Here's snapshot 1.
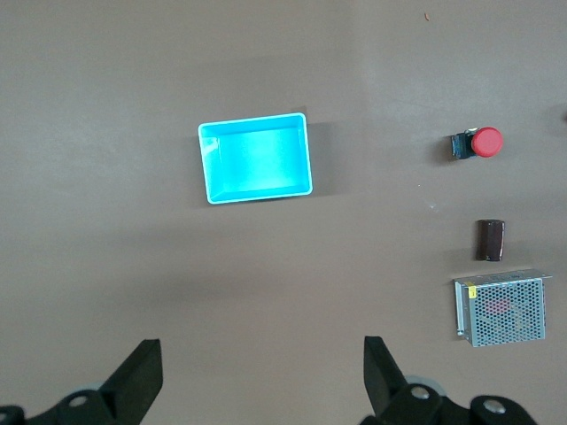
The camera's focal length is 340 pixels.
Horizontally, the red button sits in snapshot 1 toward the right.
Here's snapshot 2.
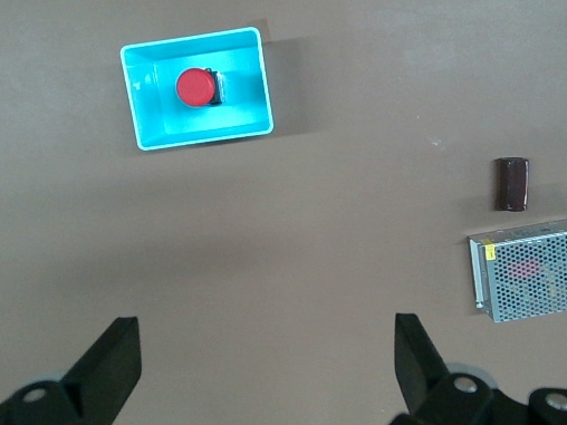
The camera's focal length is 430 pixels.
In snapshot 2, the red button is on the left.
